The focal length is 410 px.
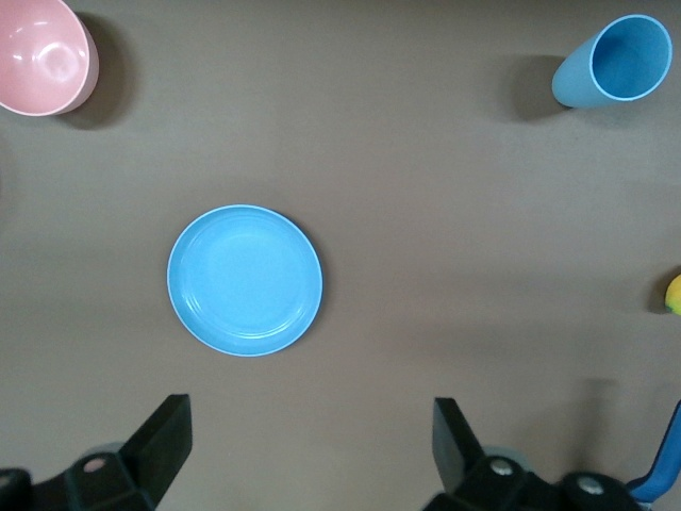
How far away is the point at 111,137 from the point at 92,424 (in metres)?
0.405

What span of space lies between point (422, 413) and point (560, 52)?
1.624 feet

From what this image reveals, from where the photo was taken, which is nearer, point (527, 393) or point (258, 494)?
point (527, 393)

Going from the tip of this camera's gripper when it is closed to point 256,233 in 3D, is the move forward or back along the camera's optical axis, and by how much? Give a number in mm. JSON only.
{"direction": "forward", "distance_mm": 367}

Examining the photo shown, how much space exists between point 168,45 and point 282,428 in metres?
0.524

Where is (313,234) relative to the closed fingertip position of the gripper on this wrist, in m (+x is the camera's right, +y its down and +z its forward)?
(-0.028, -0.089, 0.369)

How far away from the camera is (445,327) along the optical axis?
1.812 feet

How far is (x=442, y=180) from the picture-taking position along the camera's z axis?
1.697ft

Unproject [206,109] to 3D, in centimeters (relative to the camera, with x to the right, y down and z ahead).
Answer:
(-16.9, -18.3, 50.7)

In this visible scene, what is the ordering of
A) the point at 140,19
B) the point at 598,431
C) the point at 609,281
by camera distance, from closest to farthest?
the point at 140,19 < the point at 609,281 < the point at 598,431

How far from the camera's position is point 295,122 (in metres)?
0.508

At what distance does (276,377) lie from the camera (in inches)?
22.45

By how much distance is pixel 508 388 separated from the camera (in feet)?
1.859

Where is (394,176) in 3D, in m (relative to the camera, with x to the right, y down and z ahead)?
(0.064, -0.102, 0.518)

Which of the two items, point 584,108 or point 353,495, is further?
point 353,495

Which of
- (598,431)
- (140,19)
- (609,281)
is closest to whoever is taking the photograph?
(140,19)

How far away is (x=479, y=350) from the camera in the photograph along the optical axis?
557mm

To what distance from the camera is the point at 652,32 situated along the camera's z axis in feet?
1.307

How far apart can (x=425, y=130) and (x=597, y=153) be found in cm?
21.8

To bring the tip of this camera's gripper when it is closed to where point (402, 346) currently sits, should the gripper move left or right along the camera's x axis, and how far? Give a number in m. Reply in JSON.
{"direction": "right", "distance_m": 0.091}

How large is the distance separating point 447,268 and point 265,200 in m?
0.251

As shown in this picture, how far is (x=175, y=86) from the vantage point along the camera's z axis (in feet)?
1.651

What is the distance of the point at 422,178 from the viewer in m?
0.518

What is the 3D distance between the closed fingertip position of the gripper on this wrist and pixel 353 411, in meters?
0.443

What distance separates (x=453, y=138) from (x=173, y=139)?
1.146 ft

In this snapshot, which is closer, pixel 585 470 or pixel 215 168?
pixel 215 168

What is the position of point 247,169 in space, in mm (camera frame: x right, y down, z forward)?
(-121, -110, 520)
